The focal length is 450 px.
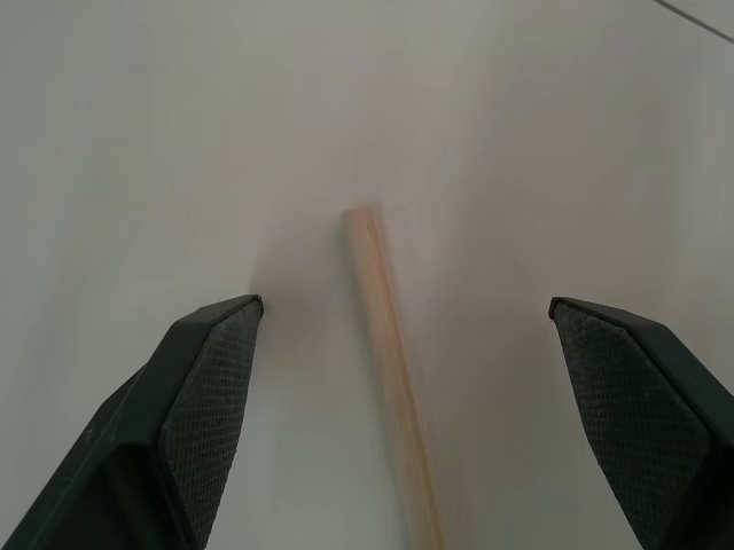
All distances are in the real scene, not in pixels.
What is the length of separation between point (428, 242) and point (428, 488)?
5.6 centimetres

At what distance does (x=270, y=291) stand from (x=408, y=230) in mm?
36

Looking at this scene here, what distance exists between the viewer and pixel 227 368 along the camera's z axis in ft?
0.263

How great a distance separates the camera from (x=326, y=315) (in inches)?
4.17

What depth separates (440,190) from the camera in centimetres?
11.1

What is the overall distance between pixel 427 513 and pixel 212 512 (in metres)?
0.049

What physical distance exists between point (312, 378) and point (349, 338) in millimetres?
12

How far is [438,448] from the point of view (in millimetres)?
101

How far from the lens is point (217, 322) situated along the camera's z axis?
77 mm

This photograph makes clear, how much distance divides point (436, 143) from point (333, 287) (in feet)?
0.144

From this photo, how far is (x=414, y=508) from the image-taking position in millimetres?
99

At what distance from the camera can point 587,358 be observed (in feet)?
0.282

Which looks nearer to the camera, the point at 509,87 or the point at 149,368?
the point at 149,368

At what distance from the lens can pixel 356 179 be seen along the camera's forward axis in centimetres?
11.0

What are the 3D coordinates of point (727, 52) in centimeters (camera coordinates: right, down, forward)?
(9.7, -6.1, 12.0)

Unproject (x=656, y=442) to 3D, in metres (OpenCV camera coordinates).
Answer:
(0.042, 0.024, 0.065)

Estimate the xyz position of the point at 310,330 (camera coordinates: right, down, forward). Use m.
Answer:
(-0.013, 0.012, 0.105)

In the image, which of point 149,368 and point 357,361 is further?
point 357,361

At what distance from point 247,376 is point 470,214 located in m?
0.064

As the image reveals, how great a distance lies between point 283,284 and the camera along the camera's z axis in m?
0.107

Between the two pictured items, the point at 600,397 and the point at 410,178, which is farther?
the point at 410,178
